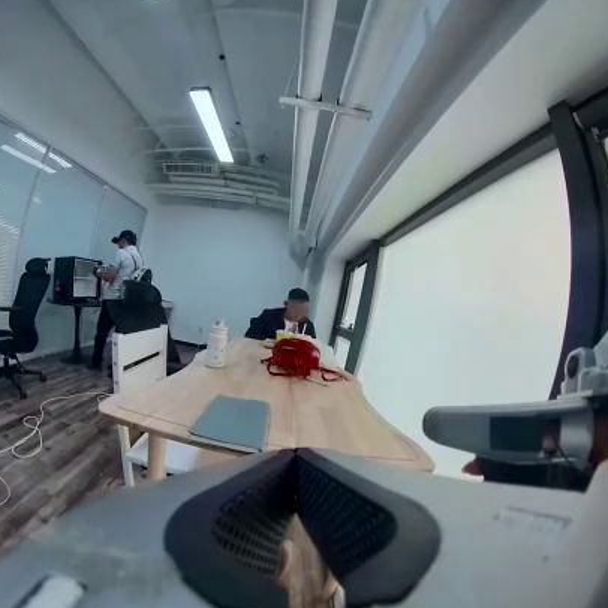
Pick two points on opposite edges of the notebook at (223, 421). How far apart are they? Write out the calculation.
True span ≈ 15.1 cm
Edges: (198, 417), (266, 428)
Span in pixels = sqrt((266 - 198)^2 + (428 - 417)^2) = 69 px
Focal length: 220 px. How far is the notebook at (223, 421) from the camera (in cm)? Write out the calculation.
Depth = focal length * true span / span in pixels = 220 * 15.1 / 69 = 48.1 cm
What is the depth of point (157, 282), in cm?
367.9
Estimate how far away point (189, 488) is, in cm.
6.7
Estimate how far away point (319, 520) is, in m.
0.081
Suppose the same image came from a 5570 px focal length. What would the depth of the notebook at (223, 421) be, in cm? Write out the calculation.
Depth = focal length * true span / span in pixels = 5570 * 15.1 / 69 = 1218.9 cm
